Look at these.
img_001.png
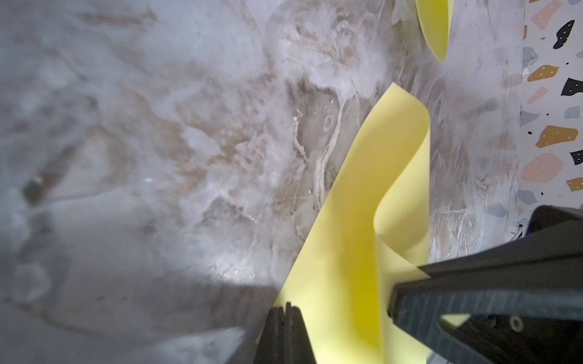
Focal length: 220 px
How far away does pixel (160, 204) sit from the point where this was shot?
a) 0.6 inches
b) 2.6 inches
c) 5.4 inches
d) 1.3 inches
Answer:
b
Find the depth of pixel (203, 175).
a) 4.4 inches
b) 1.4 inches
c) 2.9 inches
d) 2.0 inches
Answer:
c
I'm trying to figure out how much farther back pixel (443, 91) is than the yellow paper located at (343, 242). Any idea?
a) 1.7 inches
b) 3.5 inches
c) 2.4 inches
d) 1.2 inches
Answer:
b
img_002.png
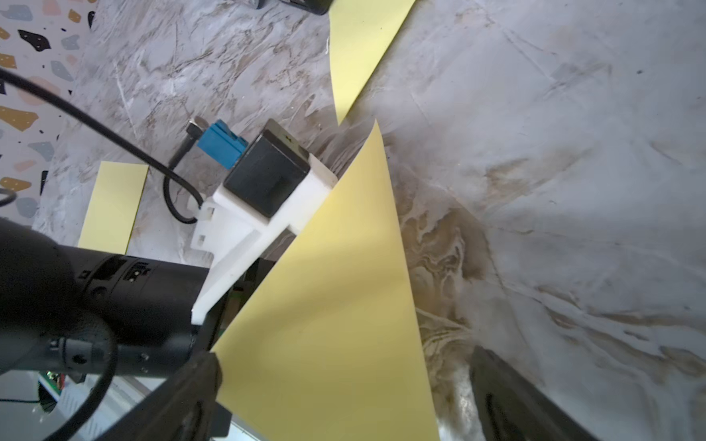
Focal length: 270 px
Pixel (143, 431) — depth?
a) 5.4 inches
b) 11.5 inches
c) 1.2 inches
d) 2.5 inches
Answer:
d
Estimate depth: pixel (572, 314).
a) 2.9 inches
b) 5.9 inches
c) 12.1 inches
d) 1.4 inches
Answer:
b
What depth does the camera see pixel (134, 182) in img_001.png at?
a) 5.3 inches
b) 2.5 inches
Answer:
b
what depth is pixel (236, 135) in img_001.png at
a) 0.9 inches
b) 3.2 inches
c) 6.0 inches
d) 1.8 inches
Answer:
b
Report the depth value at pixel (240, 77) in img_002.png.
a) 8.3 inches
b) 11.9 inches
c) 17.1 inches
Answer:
b
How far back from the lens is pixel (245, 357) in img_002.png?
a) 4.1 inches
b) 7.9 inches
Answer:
a
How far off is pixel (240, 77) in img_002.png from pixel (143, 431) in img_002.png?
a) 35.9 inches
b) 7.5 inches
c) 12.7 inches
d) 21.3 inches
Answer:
c
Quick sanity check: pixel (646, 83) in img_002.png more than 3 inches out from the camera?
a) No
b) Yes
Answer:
b
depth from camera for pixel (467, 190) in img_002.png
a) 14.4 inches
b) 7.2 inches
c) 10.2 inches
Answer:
b
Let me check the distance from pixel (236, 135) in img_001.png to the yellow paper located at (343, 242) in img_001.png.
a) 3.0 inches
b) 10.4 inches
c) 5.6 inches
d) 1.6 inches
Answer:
a
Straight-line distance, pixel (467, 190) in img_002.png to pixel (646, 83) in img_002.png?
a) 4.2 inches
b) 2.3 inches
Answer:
a
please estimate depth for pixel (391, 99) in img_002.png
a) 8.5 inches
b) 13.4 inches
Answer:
a
